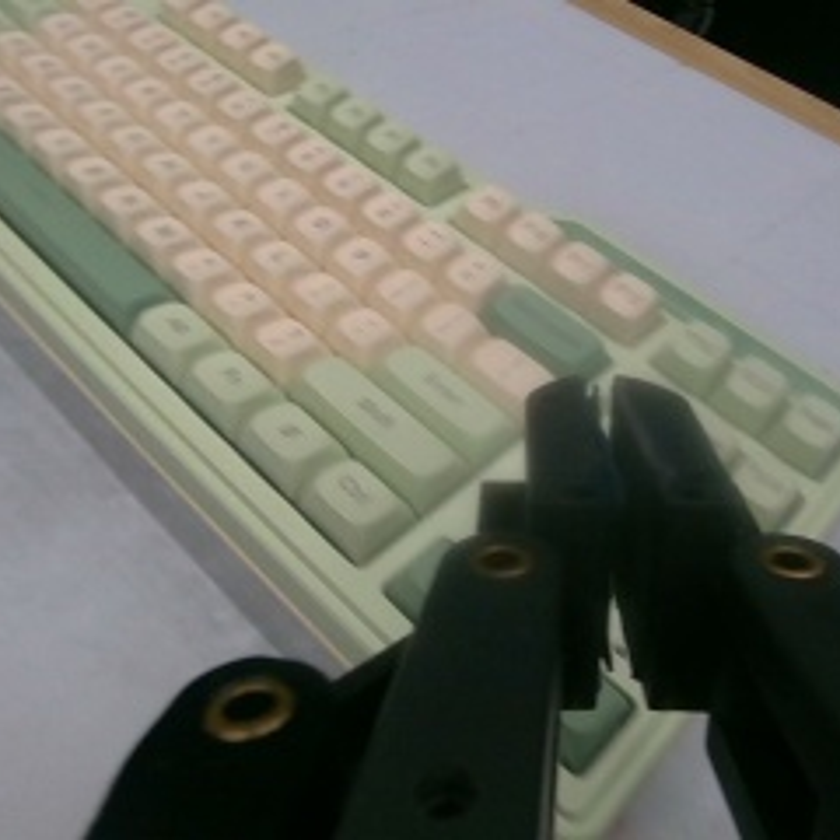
Operator: After rotating the image 180 degrees, would the green space bar be shown higher than the Ctrl key @ (351, 505)?
Robot: no
Operator: Once the picture is rotated 180 degrees, which would have the larger top-origin y pixel value, the Ctrl key @ (351, 505) or the green space bar?
Robot: the green space bar
Operator: If the image were rotated 90 degrees clockwise, would the Ctrl key @ (351, 505) be below or above the green space bar?
Robot: below
Operator: If this photo were rotated a full 360 degrees, would the green space bar end up to the right or left of the Ctrl key @ (351, 505)?
Robot: left
